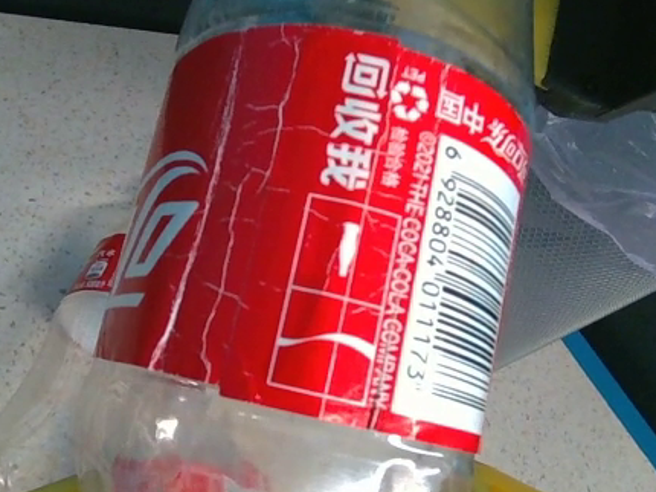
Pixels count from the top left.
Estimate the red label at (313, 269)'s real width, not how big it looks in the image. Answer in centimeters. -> 5.0cm.
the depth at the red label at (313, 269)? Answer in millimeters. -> 67mm.
